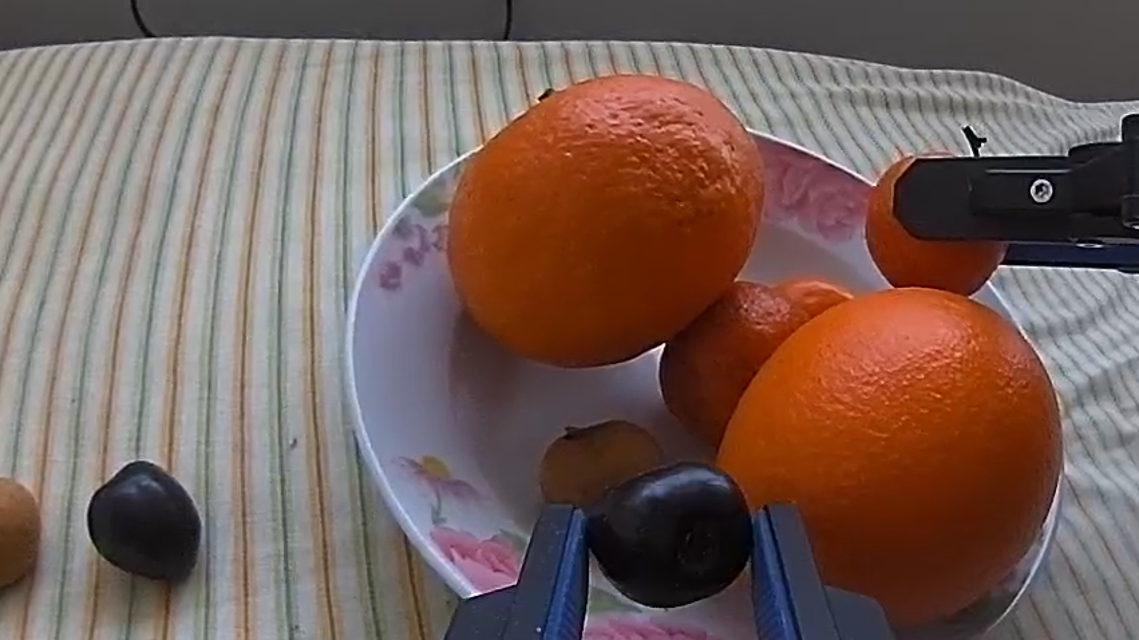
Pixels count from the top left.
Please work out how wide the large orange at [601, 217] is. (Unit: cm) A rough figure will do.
Something like 7 cm.
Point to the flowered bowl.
[406, 417]
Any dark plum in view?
Yes
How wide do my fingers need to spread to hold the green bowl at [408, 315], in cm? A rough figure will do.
I can't spot any green bowl.
